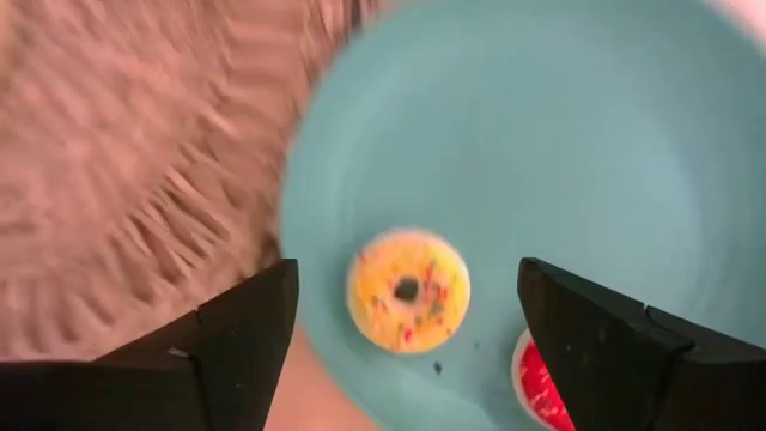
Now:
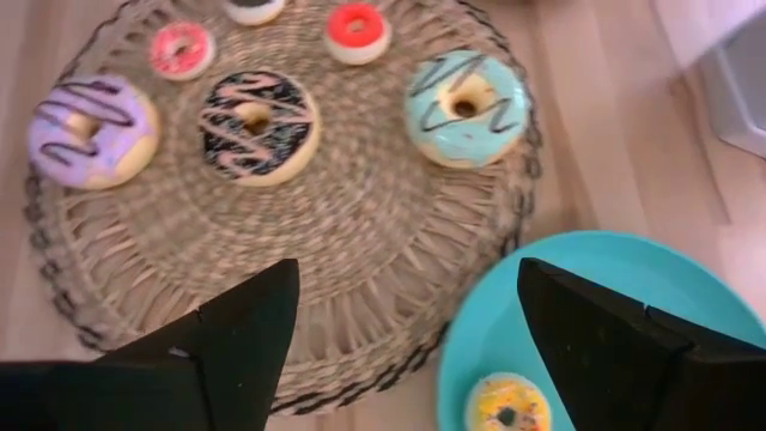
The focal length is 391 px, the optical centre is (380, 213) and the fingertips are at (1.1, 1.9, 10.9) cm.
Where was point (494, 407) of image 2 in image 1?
[380, 284]
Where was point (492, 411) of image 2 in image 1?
[378, 290]
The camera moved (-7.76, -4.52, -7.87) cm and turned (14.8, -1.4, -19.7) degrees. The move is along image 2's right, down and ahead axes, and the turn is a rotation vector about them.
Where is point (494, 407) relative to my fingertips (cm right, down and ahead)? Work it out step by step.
Match in image 1: (380, 284)
Lens distortion: small
Corrected for the turn = (380, 284) rotated by (-14.8, 1.4, 19.7) degrees = (346, 391)
Shift in x = 346 - 494 = -148 px
Pixels from centre = 346 - 380 = -34 px
Depth = (focal length * move right - pixels from centre * move ahead) / shift = (391 * (-7.76) - (-34) * (-7.87)) / (-148) = (-3034.16 - 267.58) / (-148) = -3301.74 / (-148) = 22.3 cm
Right of the camera ≈ 6.6 cm
Down from the camera ≈ 11.2 cm
From the fingertips = (right, down, depth) - fingertips = (6.6, 11.2, 22.3) - (1.1, 1.9, 10.9) = (5.5, 9.3, 11.4) cm
Between the fingers? no
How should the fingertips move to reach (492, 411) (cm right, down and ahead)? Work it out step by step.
Match in image 1: (378, 290)
Lens distortion: small
Corrected for the turn = (378, 290) rotated by (-14.8, 1.4, 19.7) degrees = (341, 397)
Shift in x = 341 - 492 = -151 px
Pixels from centre = 341 - 380 = -39 px
Depth = (focal length * move right - pixels from centre * move ahead) / shift = (391 * (-7.76) - (-39) * (-7.87)) / (-151) = (-3034.16 - 306.93) / (-151) = -3341.09 / (-151) = 22.1 cm
Right of the camera = (x - centre x) * depth / focal length = (492 - 380) * 22.1 / 391 = 6.3 cm
Down from the camera = (y - centre y) * depth / focal length = (411 - 213) * 22.1 / 391 = 11.2 cm
From the fingertips = (right, down, depth) - fingertips = (6.3, 11.2, 22.1) - (1.1, 1.9, 10.9) = (5.2, 9.3, 11.2) cm
Between the fingers? no
